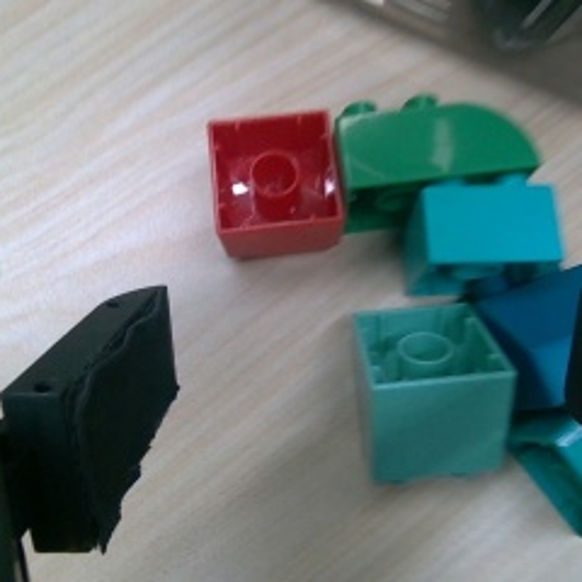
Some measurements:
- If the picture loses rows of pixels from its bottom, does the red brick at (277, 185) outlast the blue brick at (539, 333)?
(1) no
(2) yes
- (2) yes
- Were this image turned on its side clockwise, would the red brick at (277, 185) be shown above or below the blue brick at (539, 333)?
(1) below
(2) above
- (2) above
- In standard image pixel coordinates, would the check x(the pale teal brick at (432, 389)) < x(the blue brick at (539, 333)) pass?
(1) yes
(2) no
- (1) yes
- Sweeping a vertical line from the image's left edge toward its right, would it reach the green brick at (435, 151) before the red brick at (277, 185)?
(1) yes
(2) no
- (2) no
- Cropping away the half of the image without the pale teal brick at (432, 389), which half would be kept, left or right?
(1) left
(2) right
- (2) right
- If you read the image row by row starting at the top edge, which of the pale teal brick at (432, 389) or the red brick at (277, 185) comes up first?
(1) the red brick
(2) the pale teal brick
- (1) the red brick
